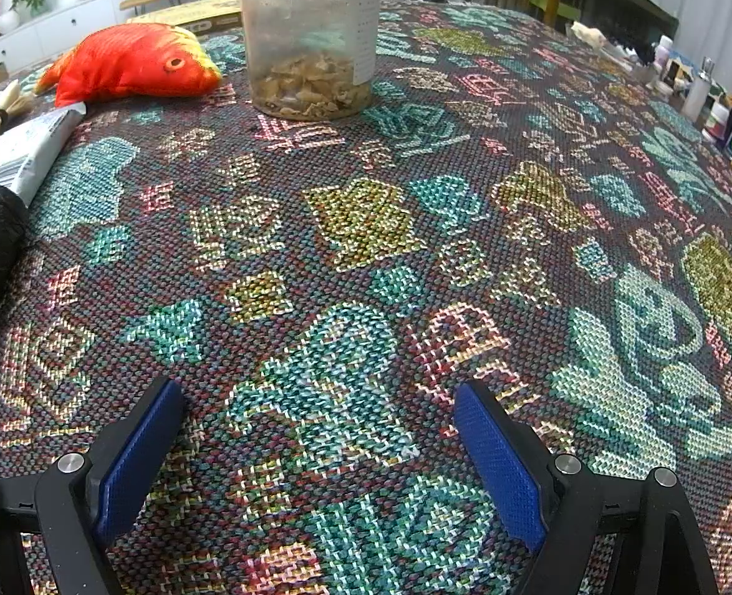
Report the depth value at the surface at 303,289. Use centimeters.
The depth is 14.3 centimeters.
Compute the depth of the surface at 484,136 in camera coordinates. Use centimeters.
Approximately 21.9 centimeters.
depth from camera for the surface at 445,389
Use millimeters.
Roughly 125 millimeters from the viewpoint.
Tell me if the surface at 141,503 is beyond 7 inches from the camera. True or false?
false
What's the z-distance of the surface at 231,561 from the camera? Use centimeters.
8.6 centimeters from the camera.
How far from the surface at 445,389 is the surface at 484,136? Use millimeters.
My estimate is 167 millimeters.
